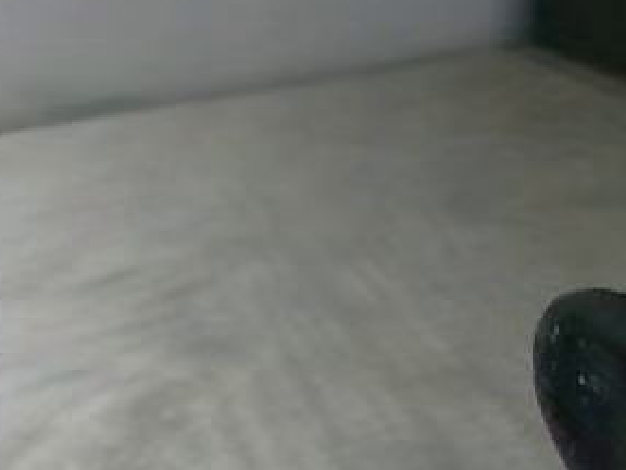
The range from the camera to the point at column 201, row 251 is 0.94m.
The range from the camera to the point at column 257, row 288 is 0.87m.
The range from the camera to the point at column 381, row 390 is 0.72m.
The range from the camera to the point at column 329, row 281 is 0.88m.
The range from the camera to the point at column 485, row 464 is 0.64m.
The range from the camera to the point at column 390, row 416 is 0.69m.
